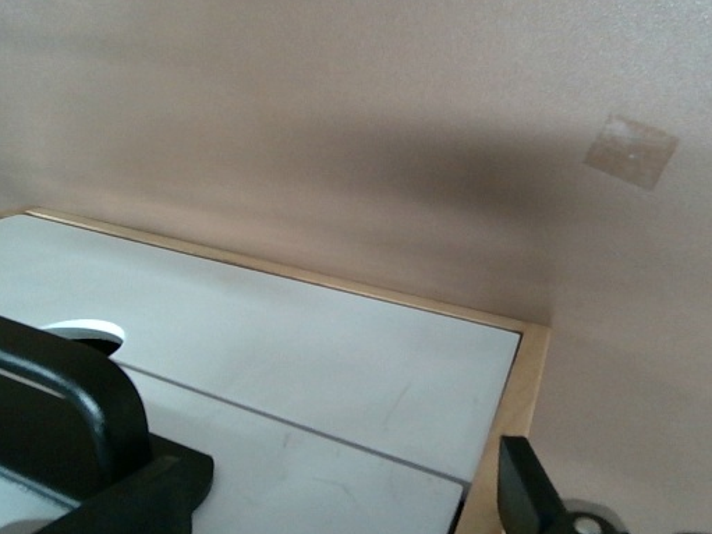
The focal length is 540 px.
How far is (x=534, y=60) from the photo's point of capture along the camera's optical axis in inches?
8.41

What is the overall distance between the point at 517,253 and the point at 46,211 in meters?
0.30

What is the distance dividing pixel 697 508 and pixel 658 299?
4.22 inches

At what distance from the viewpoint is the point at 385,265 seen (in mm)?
273

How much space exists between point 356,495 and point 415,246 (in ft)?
0.44

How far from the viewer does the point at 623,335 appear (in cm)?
23.5

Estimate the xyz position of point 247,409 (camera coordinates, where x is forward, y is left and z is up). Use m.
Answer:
(0.187, 0.037, -0.048)

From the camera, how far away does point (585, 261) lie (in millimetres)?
232

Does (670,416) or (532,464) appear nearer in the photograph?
(532,464)

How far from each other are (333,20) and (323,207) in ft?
0.29

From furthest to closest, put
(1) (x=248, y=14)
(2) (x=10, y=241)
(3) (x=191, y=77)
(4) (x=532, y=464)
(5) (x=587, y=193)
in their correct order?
(2) (x=10, y=241), (3) (x=191, y=77), (1) (x=248, y=14), (5) (x=587, y=193), (4) (x=532, y=464)

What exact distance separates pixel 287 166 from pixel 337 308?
0.08 metres

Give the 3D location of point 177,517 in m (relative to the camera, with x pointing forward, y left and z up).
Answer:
(0.146, 0.047, -0.066)

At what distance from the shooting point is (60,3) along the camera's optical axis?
30.1 cm

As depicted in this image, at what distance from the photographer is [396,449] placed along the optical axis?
6.77 inches

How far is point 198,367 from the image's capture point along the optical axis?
0.21 meters

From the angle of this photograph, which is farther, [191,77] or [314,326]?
[191,77]

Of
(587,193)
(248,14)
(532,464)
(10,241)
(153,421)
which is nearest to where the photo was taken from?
(532,464)

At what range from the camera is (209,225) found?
0.31 metres

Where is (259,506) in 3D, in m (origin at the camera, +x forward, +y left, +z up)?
(0.151, 0.026, -0.066)

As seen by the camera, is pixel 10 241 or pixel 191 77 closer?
pixel 191 77

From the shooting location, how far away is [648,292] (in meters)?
0.23

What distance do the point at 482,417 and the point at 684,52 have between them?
154mm
